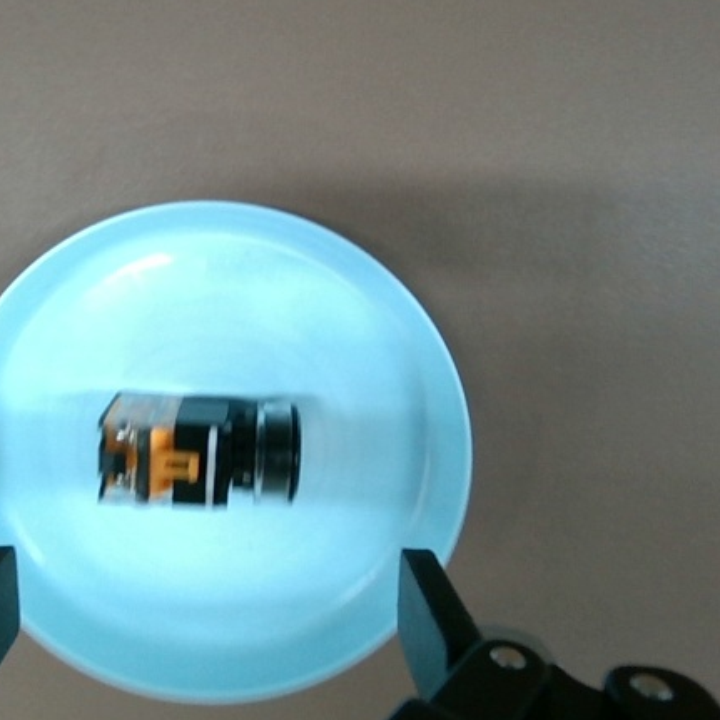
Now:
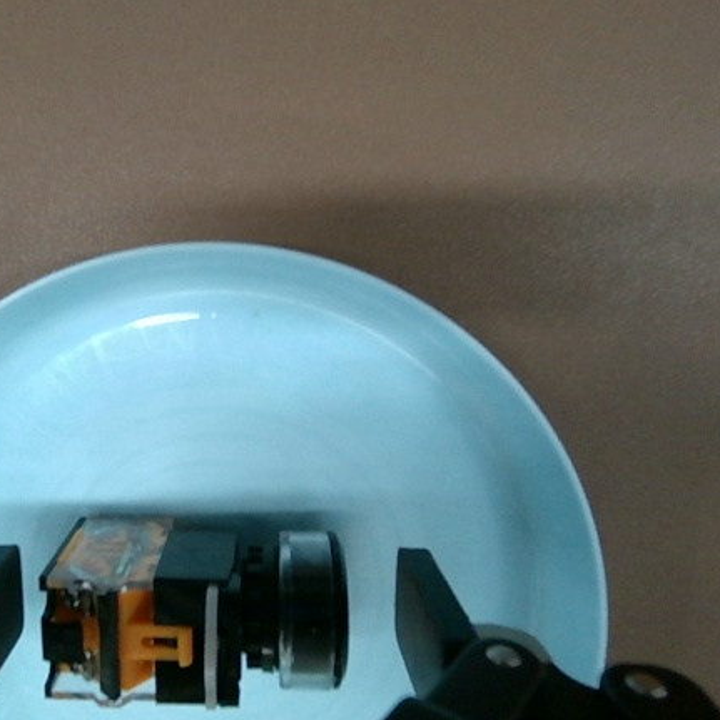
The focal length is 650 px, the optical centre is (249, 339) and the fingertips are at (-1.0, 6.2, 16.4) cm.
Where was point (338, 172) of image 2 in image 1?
[309, 156]
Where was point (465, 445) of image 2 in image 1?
[389, 354]
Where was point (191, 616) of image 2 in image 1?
[199, 447]
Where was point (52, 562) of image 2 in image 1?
[104, 413]
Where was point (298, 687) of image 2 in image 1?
[265, 502]
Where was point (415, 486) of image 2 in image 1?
[353, 381]
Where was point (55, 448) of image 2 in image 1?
[101, 343]
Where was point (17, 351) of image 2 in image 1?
[77, 273]
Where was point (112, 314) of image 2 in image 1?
[145, 250]
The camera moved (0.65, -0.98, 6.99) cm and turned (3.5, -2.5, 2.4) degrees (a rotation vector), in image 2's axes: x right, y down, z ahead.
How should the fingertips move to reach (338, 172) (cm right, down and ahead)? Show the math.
Match in image 1: (309, 156)
Lens distortion: small
With the camera's turn undone = (309, 156) rotated by (-3.5, 2.5, -2.4) degrees = (330, 195)
Disparity in y = 195 − 172 = 23 px
Pixels from centre = 195 − 339 = -144 px
Depth = (focal length × move down − pixels from centre × move ahead) ÷ disparity = (650 × (-0.98) − (-144) × 6.99) ÷ 23 = (-637 − (-1006.56)) ÷ 23 = 369.56 ÷ 23 = 16.1 cm
Right of the camera = (x − centre x) × depth ÷ focal length = (338 − 249) × 16.1 ÷ 650 = 2.2 cm
Down from the camera = (y − centre y) × depth ÷ focal length = (172 − 339) × 16.1 ÷ 650 = -4.1 cm
From the fingertips = (right, down, depth) − fingertips = (2.2, -4.1, 16.1) − (-1.0, 6.2, 16.4) = (3.2, -10.3, -0.3) cm
Between the fingers? no
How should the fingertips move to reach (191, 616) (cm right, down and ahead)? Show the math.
Match in image 1: (199, 447)
Lens distortion: small
With the camera's turn undone = (199, 447) rotated by (-3.5, 2.5, -2.4) degrees = (232, 489)
Disparity in y = 489 − 616 = -127 px
Pixels from centre = 489 − 339 = 150 px
Depth = (focal length × move down − pixels from centre × move ahead) ÷ disparity = (650 × (-0.98) − 150 × 6.99) ÷ (-127) = (-637 − 1048.5) ÷ (-127) = -1685.5 ÷ (-127) = 13.3 cm
Right of the camera = (x − centre x) × depth ÷ focal length = (191 − 249) × 13.3 ÷ 650 = -1.2 cm
Down from the camera = (y − centre y) × depth ÷ focal length = (616 − 339) × 13.3 ÷ 650 = 5.7 cm
From the fingertips = (right, down, depth) − fingertips = (-1.2, 5.7, 13.3) − (-1.0, 6.2, 16.4) = (-0.2, -0.5, -3.1) cm
Between the fingers? maybe
